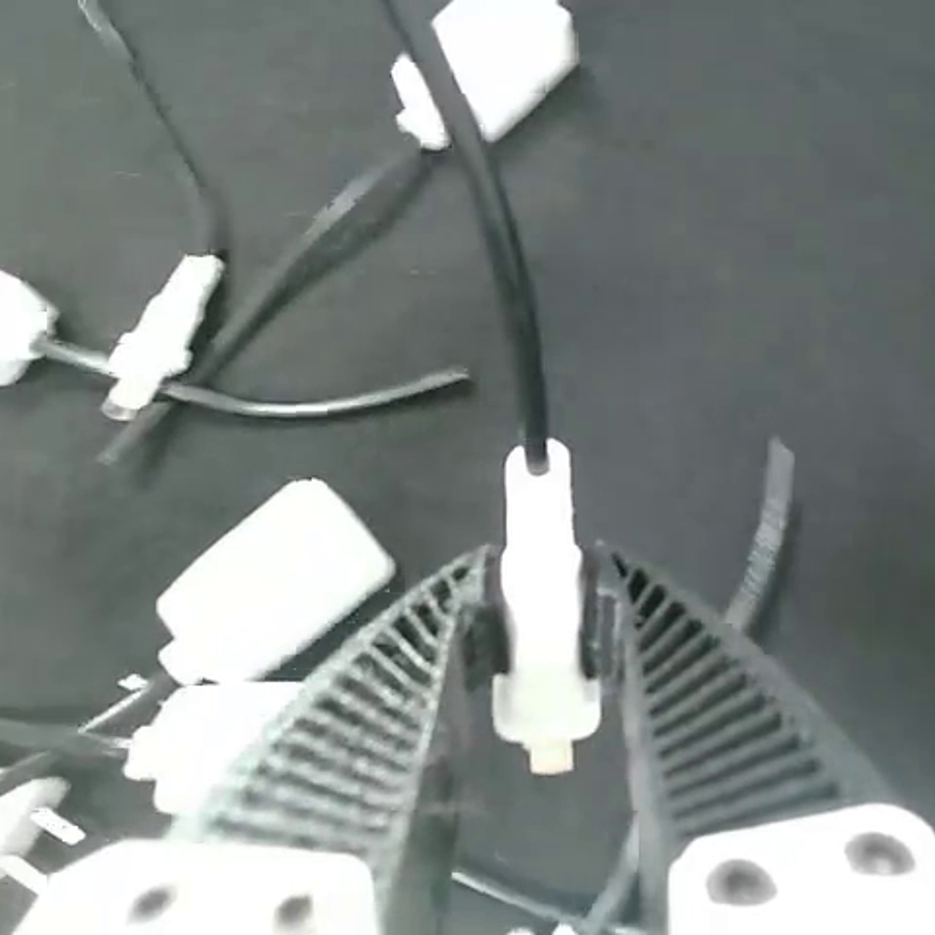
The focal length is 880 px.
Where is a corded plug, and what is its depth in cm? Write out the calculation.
Pixel: (285, 575)
Opposite edges: (168, 669), (358, 516)
Span in the image = √((358 - 168)² + (669 - 516)²) = 244 px
Physical span ≈ 6.0 cm
Distance from the camera = focal length × physical span / span in the image = 880 × 6.0 / 244 = 21.6 cm
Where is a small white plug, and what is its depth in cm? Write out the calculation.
Pixel: (150, 355)
Opposite edges: (107, 413), (222, 264)
Span in the image = √((222 - 107)² + (413 - 264)²) = 188 px
Physical span ≈ 5.4 cm
Distance from the camera = focal length × physical span / span in the image = 880 × 5.4 / 188 = 25.3 cm
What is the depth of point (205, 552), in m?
0.243
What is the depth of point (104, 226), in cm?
27.8
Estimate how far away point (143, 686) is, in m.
0.229
